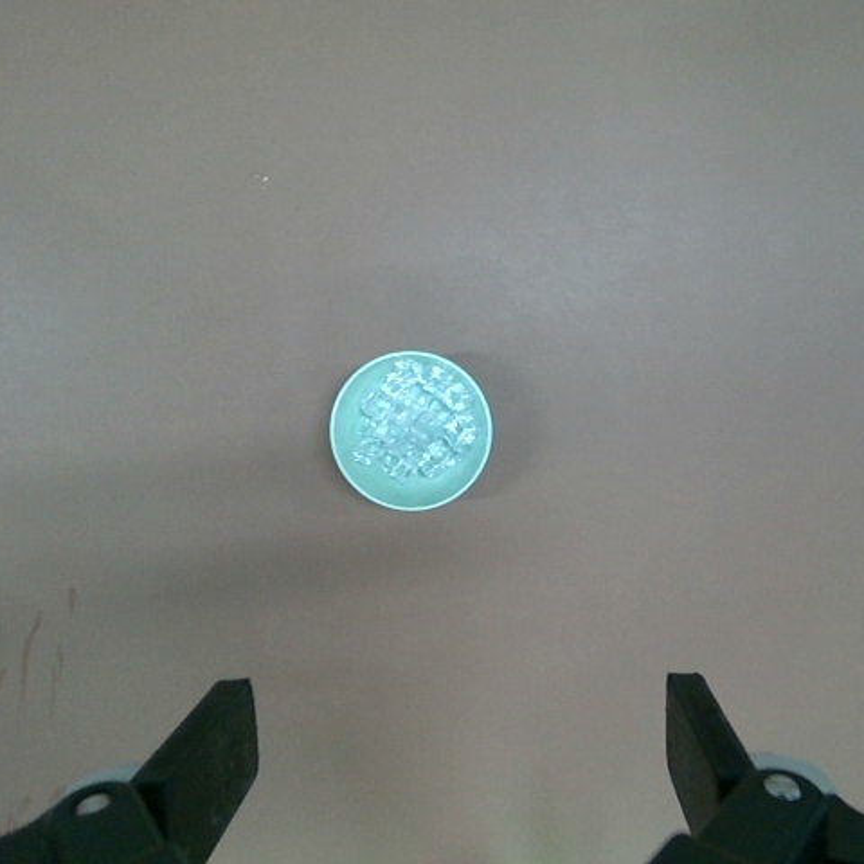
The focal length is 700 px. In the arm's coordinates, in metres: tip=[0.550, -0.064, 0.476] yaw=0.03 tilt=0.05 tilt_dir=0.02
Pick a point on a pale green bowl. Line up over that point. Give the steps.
Pale green bowl: at (422, 494)
Spot straight below the gripper: (467, 444)
Error right in the picture ≈ -0.040 m
Error up in the picture ≈ -0.043 m
Picture right, in the arm's axes = (cos(yaw), sin(yaw)) = (cos(0.03), sin(0.03)) = (1.000, 0.030)
Picture up, in the arm's axes = (-sin(yaw), cos(yaw)) = (-0.030, 1.000)
Move = error right × picture right + error up × picture up = -0.040 × (1.000, 0.030) + (-0.043) × (-0.030, 1.000) = (-0.039, -0.044) m
Goal = tip + move = (0.550, -0.064) + (-0.039, -0.044) = (0.511, -0.108) m
Distance to move = √((-0.039)² + (-0.044)²) = 0.059 m
Already lined up (within 0.02 m)? 0.059 ≥ 0.02, so no
